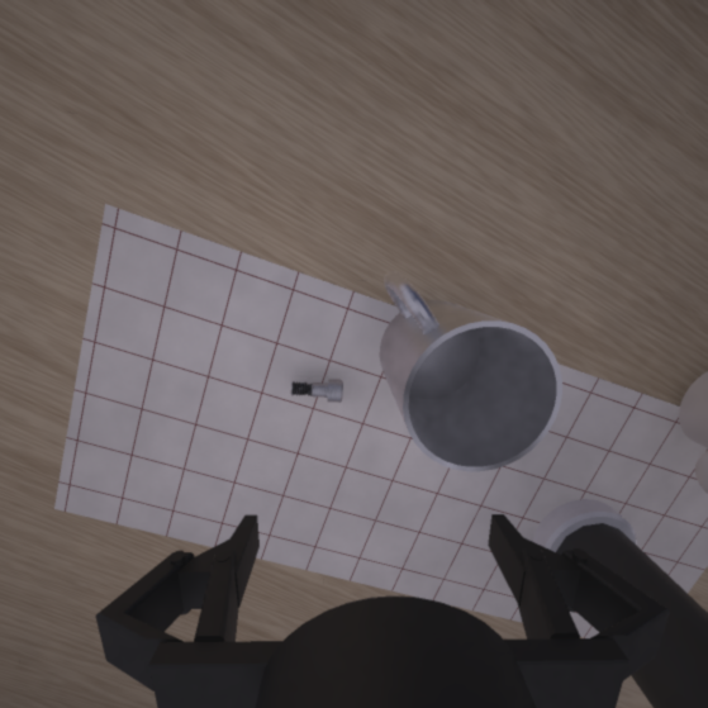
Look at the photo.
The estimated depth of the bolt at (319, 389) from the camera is 27 cm.
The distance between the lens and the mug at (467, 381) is 29 cm.
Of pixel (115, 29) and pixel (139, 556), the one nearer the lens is pixel (115, 29).
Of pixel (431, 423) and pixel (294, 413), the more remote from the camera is pixel (294, 413).
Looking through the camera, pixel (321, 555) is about 33 cm away.
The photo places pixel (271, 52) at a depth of 23 cm.
